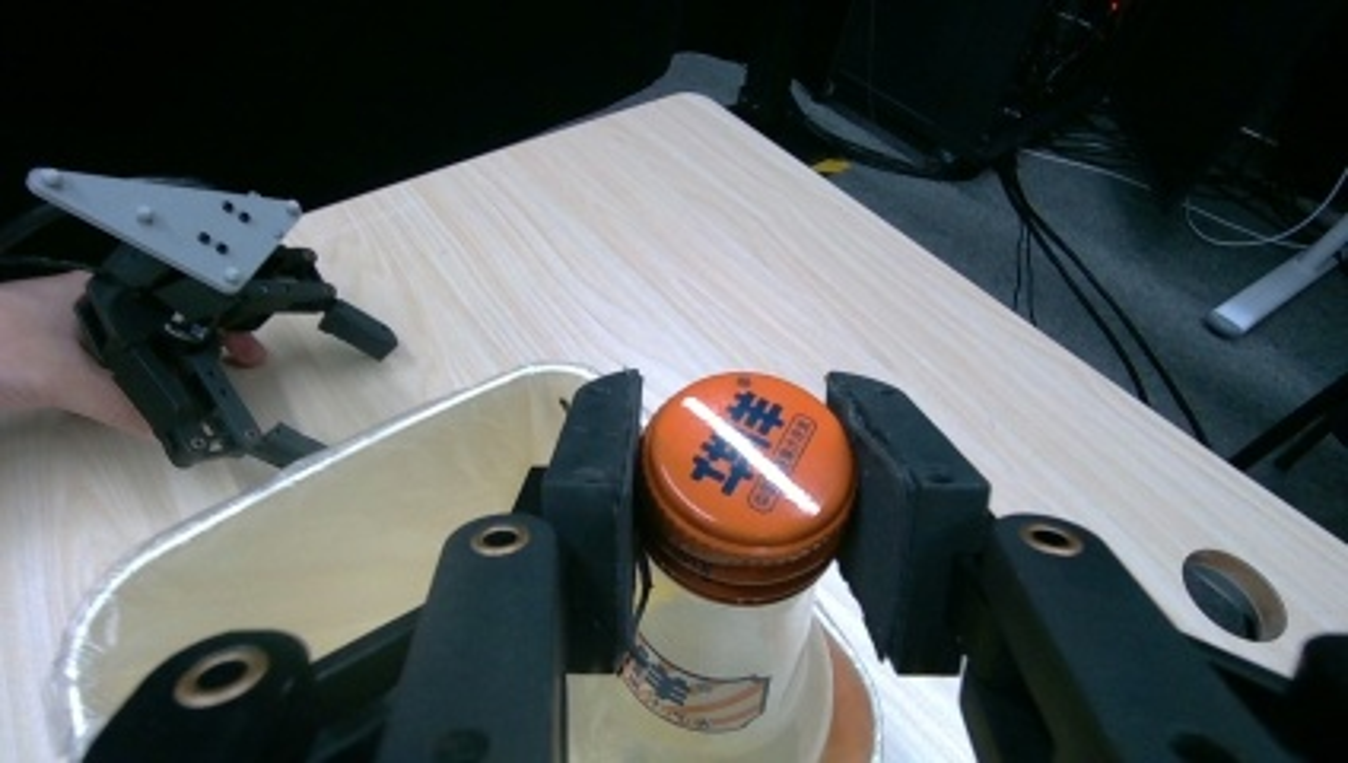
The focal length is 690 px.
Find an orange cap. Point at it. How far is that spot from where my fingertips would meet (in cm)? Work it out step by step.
Where the fingertips would meet: at (727, 421), depth ≈ 11.2 cm
Orange cap: at (745, 453), depth ≈ 8.6 cm
Forward = object depth − fingertip depth = 8.6 − 11.2 = -2.6 cm
Right of the fingertips ≈ 0.0 cm
Down from the fingertips ≈ 0.2 cm
Distance = √(forward² + right² + down²) = √((-2.6)² + 0.0² + 0.2²) = 2.6 cm
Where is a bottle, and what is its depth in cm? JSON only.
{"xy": [716, 694], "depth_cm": 9.7}
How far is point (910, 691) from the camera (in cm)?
31.2
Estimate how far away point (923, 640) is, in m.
0.078
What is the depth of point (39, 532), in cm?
32.7
